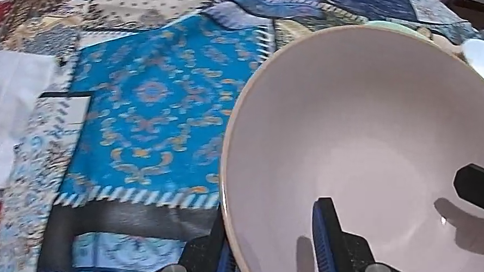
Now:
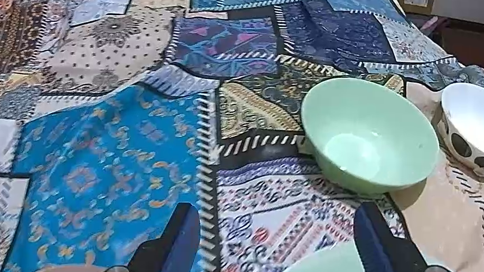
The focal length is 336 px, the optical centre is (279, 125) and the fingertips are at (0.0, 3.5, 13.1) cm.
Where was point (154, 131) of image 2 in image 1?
[219, 54]
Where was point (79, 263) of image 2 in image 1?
[155, 164]
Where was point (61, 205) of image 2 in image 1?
[133, 113]
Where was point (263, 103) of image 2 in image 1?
[317, 37]
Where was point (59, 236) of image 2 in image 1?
[133, 140]
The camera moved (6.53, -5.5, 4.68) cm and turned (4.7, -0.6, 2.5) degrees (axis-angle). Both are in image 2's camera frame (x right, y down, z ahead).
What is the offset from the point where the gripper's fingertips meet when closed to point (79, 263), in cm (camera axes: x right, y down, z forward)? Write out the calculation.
In image 1: (155, 164)
Lens distortion: too large to triangulate
Depth by eye: about 22.6 cm
Right of the camera: about -16.7 cm
Down from the camera: about 11.5 cm
Offset = (right, down, depth) - fingertips = (-16.7, 11.5, 22.6) - (0.0, 3.5, 13.1) = (-16.7, 8.0, 9.5) cm
Between the fingers? no
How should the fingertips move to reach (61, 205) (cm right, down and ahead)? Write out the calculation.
In image 1: (133, 113)
Lens distortion: too large to triangulate
Depth by eye: about 25.9 cm
Right of the camera: about -20.4 cm
Down from the camera: about 7.5 cm
Offset = (right, down, depth) - fingertips = (-20.4, 7.5, 25.9) - (0.0, 3.5, 13.1) = (-20.4, 4.0, 12.8) cm
Between the fingers? no
